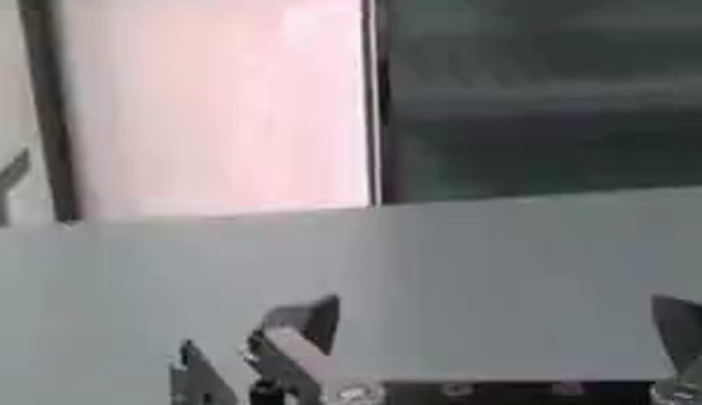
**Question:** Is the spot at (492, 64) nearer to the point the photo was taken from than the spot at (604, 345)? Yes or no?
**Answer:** no

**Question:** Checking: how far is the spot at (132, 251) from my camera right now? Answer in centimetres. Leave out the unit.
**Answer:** 55.9

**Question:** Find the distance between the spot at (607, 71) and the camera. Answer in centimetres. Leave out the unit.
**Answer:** 119.4

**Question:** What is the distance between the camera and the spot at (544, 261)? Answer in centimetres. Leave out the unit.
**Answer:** 50.8

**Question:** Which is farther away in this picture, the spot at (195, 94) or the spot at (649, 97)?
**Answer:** spot at (195, 94)

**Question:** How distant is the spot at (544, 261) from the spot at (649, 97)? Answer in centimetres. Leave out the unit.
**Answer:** 71.6

